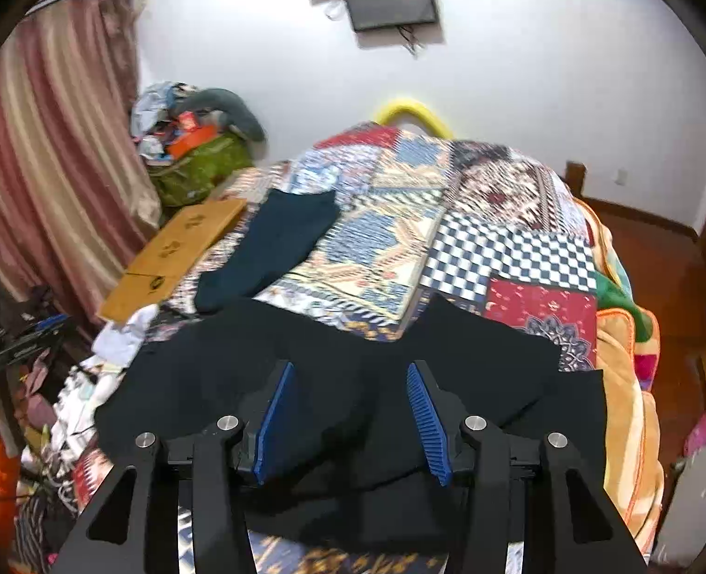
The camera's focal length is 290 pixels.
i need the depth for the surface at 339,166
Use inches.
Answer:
About 26.2 inches.
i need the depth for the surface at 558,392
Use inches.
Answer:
About 9.1 inches.
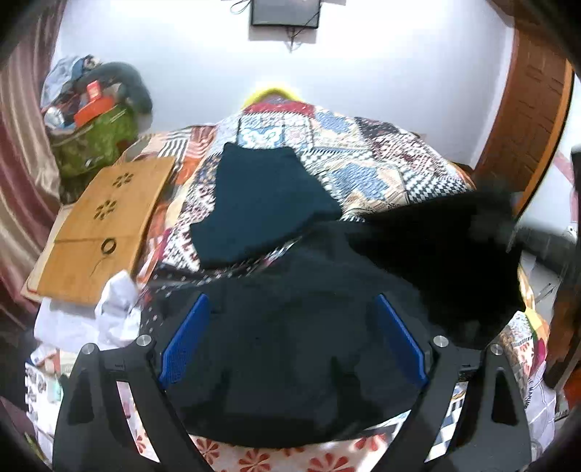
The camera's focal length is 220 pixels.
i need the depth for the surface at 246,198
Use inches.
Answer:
About 16.7 inches.
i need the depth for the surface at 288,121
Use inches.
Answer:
About 24.4 inches.
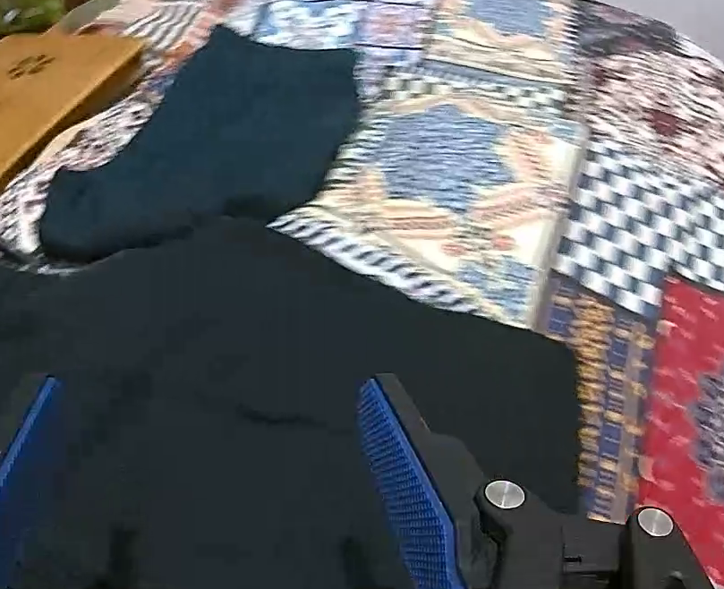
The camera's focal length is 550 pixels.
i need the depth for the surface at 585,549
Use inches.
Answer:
About 3.1 inches.
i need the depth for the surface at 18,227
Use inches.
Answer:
About 16.3 inches.
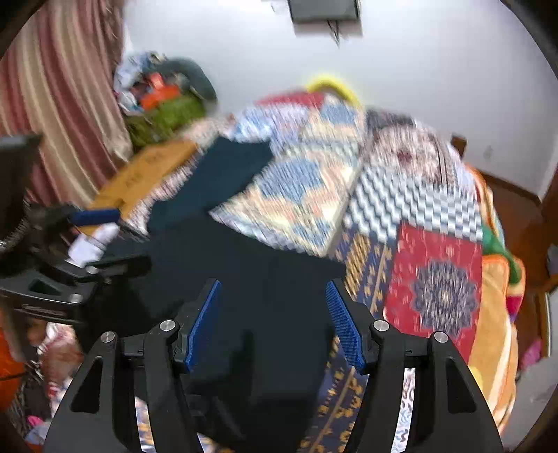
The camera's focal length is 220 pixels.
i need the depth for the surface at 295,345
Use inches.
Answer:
About 6.8 inches.
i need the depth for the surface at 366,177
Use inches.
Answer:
About 13.1 inches.
